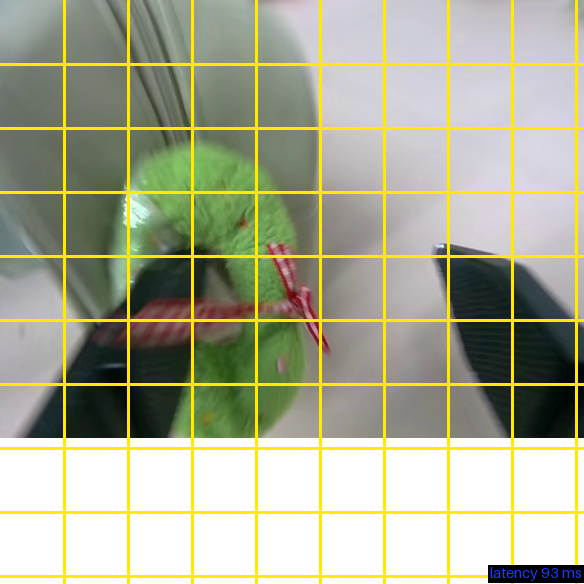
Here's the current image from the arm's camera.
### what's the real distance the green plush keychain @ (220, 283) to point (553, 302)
about 7.4cm

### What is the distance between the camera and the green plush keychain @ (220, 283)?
about 9.6cm

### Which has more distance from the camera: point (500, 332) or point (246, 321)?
point (246, 321)

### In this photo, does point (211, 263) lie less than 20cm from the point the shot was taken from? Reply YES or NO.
YES

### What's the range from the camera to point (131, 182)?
about 9.2cm

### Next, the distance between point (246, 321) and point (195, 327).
about 1.9cm

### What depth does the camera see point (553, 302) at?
about 6.9cm

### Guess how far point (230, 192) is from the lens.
about 9.3cm

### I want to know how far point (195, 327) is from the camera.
about 8.0cm

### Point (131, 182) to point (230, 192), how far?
about 2.6cm

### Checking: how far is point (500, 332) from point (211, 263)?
about 6.8cm

